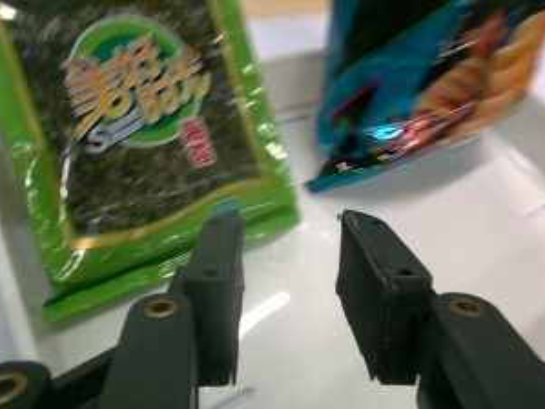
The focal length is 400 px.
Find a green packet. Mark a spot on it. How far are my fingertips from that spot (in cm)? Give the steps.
Where the fingertips would meet: at (289, 241), depth ≈ 11.2 cm
Green packet: at (123, 77), depth ≈ 15.2 cm
Forward = object depth - fingertip depth = 15.2 - 11.2 = 4.0 cm
Right of the fingertips ≈ -6.0 cm
Down from the fingertips ≈ -6.1 cm
Total distance = √(forward² + right² + down²) = √(4.0² + (-6.0)² + (-6.1)²) = 9.4 cm
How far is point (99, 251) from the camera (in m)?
0.142
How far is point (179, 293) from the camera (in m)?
0.077
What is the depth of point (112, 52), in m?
0.150
